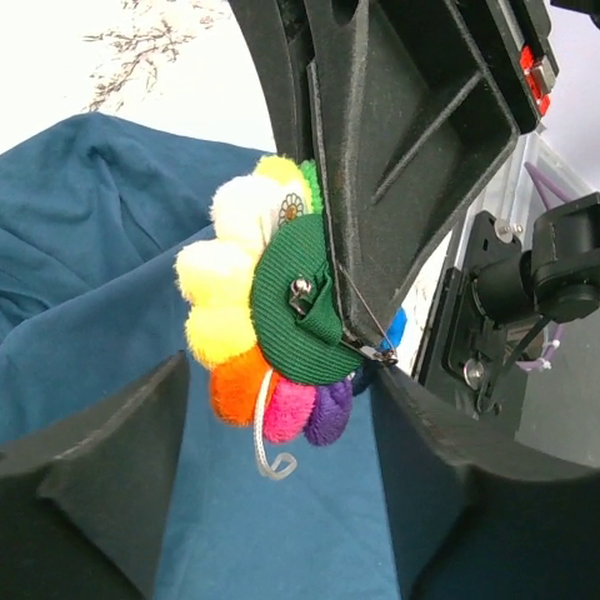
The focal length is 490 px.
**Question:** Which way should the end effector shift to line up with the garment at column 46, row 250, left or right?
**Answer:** To grasp the garment at column 46, row 250, the jaws have to slide left.

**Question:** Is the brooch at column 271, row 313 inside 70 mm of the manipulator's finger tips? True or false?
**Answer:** true

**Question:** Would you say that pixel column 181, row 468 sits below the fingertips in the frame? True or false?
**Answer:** True.

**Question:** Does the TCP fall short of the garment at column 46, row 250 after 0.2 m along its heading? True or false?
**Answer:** false

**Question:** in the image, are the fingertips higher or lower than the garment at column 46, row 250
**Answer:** In the image, the fingertips appear lower than the garment at column 46, row 250.

